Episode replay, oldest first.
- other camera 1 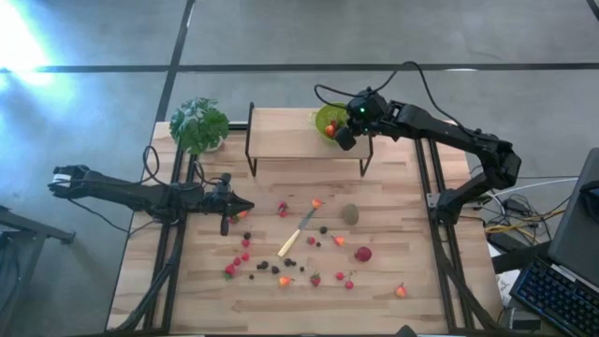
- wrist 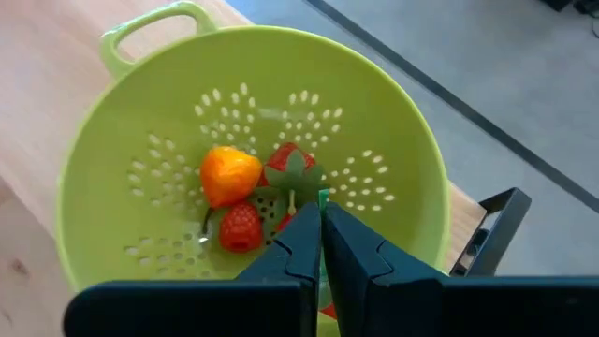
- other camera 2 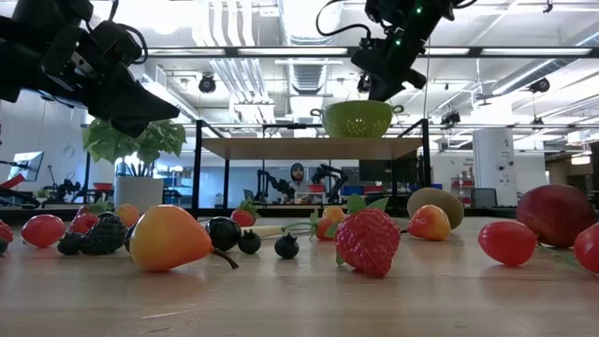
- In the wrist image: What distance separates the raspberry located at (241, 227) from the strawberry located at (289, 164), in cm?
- about 4.0 cm
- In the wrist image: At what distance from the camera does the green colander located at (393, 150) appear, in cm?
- about 15.3 cm
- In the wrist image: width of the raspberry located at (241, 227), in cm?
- about 2.0 cm
